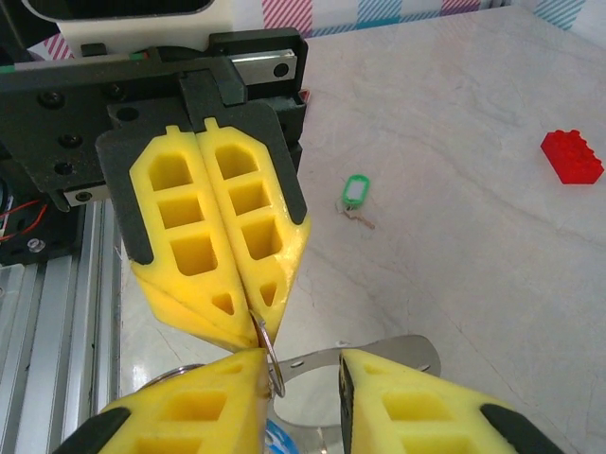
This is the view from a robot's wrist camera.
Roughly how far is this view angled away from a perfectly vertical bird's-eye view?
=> 40 degrees.
